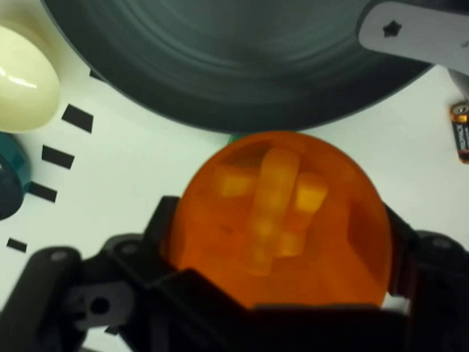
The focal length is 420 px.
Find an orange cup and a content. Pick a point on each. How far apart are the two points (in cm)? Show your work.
Orange cup: pixel (323, 270), depth ~ 14.3 cm
Content: pixel (274, 179), depth ~ 14.1 cm
Offset in the image plane ~ 3.5 cm
Depth offset = 14.3 - 14.1 = 0.2 cm
Straight-line distance = sqrt(offset in the image plane**2 + depth offset**2) = sqrt(3.5**2 + 0.2**2) = 3.5 cm
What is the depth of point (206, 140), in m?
0.34
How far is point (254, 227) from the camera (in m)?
0.14
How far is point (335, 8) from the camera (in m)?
0.26
